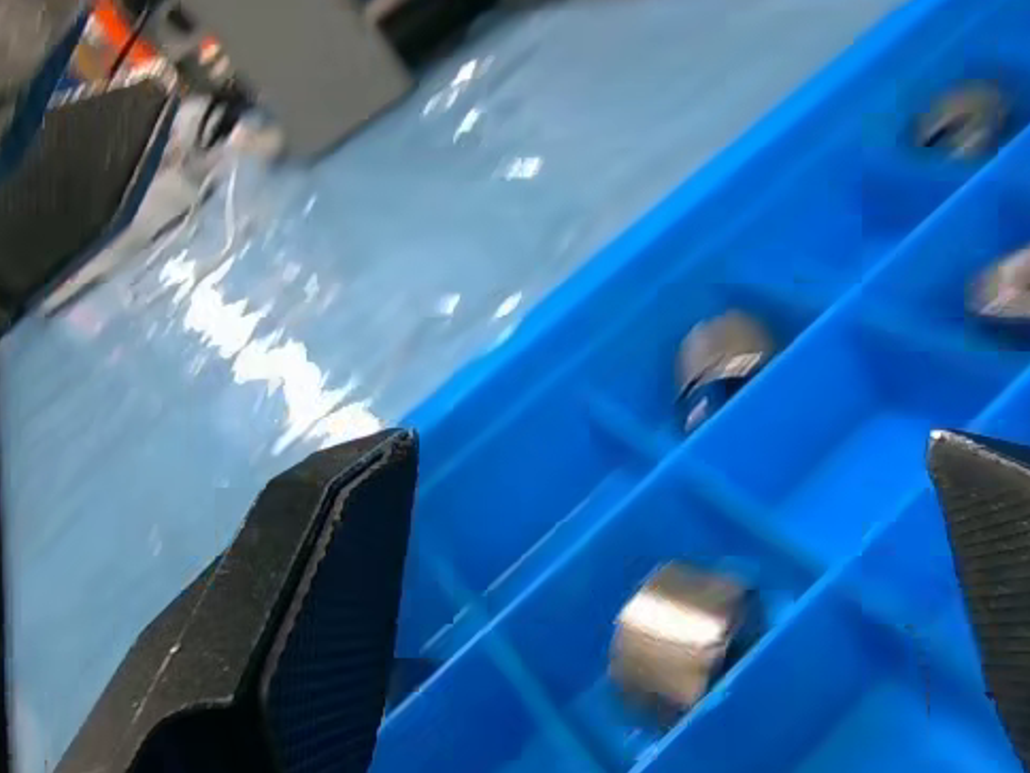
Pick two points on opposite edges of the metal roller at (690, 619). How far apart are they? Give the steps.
True size ≈ 3.1 cm
Edges: (624, 695), (728, 577)
Apparent size = √((728 − 624)² + (695 − 577)²) = 157 px
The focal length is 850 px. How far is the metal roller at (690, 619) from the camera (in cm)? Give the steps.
Distance = focal length × true size / apparent size = 850 × 3.1 / 157 = 16.8 cm
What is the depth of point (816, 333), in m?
0.185
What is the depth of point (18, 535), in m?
0.429
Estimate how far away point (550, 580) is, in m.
0.169
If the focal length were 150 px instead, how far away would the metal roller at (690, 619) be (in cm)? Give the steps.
Distance = focal length × true size / apparent size = 150 × 3.1 / 157 = 3.0 cm
